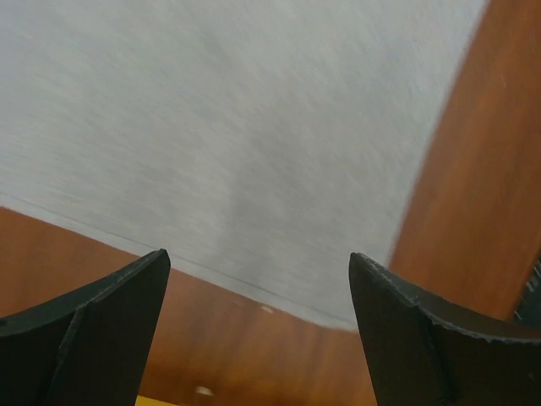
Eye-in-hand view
the spot at pixel (240, 230)/the spot at pixel (452, 377) closer to camera - The spot at pixel (452, 377)
the spot at pixel (39, 164) depth estimate - 0.251 m
straight-line distance the spot at pixel (18, 69) to the spot at pixel (39, 164) - 0.071 m
the spot at pixel (344, 110) distance to camera - 0.257 m
Euclidean the spot at pixel (452, 377)–the spot at pixel (55, 204) - 0.283 m
